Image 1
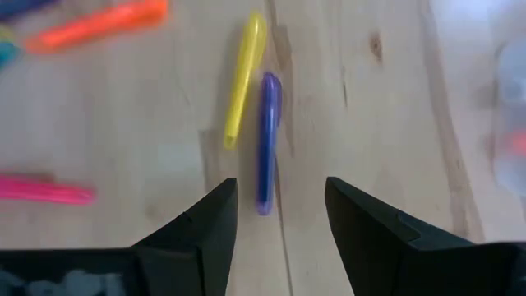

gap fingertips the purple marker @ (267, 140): 2.5 inches
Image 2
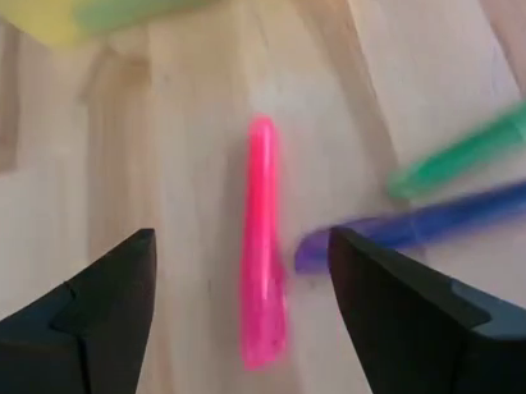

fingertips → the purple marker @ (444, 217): 2.7 inches
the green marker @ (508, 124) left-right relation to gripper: right
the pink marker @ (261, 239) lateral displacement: right 0.3 inches
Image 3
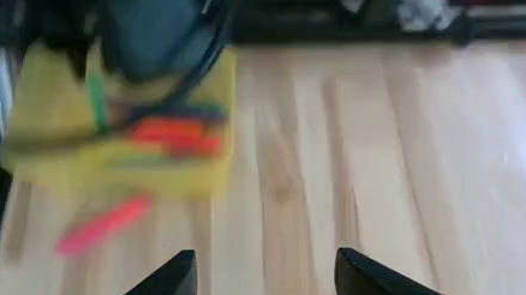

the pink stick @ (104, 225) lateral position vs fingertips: left 5.1 inches
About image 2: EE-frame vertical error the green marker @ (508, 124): up 1.0 inches
